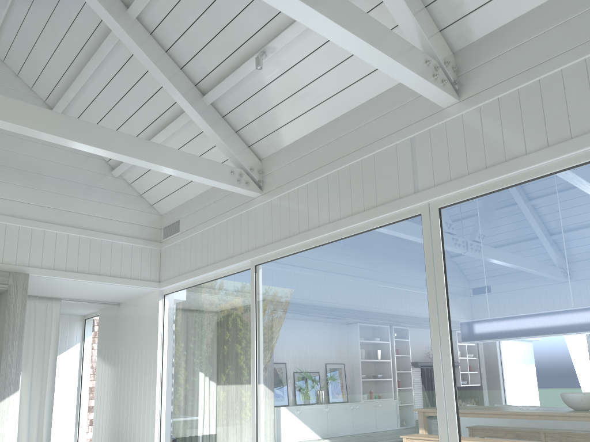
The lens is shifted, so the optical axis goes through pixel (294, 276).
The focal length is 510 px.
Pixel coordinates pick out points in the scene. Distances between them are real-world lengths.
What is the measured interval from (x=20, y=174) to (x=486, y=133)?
5.19 metres

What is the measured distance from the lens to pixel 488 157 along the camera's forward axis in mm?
3424

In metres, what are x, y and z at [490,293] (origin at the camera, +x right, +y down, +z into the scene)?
(1.28, 0.11, 3.33)

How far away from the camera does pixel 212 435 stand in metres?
5.65

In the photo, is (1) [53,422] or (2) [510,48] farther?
(1) [53,422]

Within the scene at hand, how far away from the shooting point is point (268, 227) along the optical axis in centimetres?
520

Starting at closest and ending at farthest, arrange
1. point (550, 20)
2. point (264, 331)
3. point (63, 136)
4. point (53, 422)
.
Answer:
point (550, 20) → point (63, 136) → point (264, 331) → point (53, 422)

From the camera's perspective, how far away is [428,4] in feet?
11.7

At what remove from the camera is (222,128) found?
5.14 metres

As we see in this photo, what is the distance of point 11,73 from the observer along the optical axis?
610 centimetres

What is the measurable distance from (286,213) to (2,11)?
3.68m

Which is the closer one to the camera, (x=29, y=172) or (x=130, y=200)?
(x=29, y=172)

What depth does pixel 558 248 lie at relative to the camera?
9.98 ft

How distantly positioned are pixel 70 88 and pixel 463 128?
4474 mm

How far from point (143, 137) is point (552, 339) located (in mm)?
4904

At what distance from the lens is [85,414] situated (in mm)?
8940

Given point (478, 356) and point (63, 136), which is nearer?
point (478, 356)

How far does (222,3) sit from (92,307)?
5588mm

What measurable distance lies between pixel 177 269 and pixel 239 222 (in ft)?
4.66

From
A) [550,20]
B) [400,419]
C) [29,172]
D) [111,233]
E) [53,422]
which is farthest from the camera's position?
[53,422]

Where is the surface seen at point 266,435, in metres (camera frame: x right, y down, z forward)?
(-0.27, 1.53, 4.88)

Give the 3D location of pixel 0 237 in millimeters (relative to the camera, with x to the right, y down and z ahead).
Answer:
(-3318, -443, 5717)

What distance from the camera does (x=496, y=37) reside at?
3480mm
